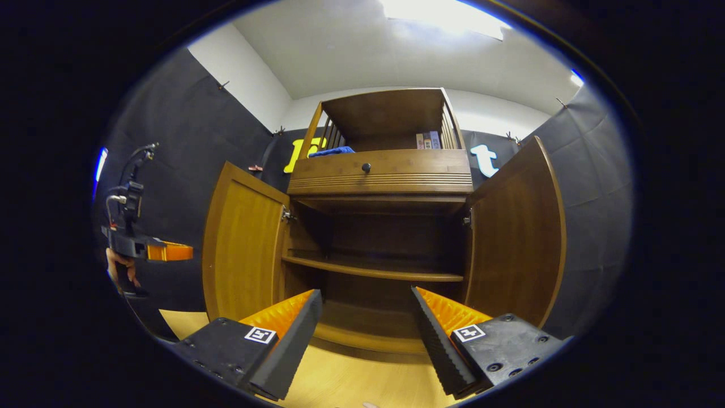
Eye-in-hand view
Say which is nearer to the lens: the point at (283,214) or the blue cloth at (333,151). point at (283,214)
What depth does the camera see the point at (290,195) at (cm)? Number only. 56.0
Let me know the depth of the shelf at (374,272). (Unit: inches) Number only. 18.5
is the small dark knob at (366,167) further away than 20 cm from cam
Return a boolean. True
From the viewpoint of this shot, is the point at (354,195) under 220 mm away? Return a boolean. False
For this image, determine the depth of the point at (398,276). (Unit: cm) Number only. 43.9
